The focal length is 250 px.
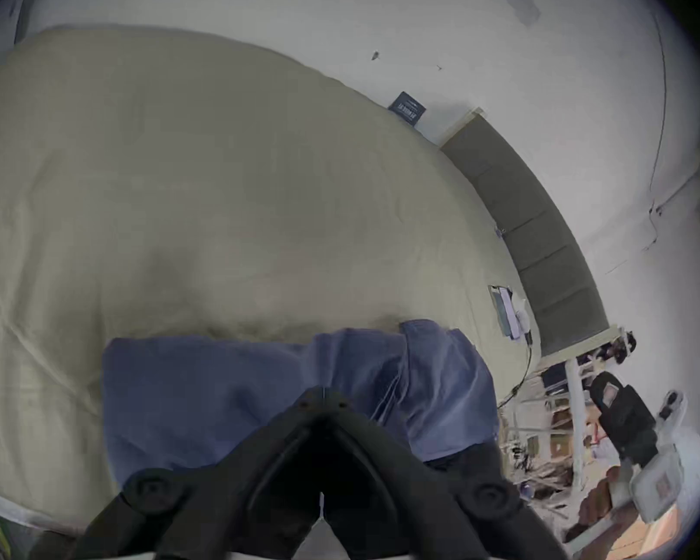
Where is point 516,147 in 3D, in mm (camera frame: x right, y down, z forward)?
(1171, -914, 1302)

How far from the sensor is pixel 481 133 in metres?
0.974

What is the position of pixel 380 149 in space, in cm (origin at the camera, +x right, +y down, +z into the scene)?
(8.0, -31.9, 54.8)

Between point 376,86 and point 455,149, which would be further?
point 455,149

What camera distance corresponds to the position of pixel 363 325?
257 mm

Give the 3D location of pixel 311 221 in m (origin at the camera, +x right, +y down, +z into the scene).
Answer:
(-0.044, -0.068, 0.275)

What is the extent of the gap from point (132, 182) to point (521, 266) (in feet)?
3.502

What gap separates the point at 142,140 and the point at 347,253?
27.5 centimetres

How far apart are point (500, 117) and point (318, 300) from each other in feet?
5.271

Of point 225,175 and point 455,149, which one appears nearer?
point 225,175

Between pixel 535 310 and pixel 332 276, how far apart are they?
0.853 meters

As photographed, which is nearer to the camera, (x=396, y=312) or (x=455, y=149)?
(x=396, y=312)

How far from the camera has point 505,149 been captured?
2.889 ft

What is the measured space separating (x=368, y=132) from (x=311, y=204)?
407mm

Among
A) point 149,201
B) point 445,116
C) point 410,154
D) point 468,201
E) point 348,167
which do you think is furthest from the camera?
point 445,116

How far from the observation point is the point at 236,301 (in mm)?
180

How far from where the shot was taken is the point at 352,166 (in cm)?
40.7

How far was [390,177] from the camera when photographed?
1.595 ft

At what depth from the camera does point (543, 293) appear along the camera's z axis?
723mm

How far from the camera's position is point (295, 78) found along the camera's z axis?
516mm

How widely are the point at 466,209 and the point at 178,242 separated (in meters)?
0.831

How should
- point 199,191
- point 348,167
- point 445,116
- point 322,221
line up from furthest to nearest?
point 445,116, point 348,167, point 322,221, point 199,191

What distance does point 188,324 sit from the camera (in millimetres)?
147
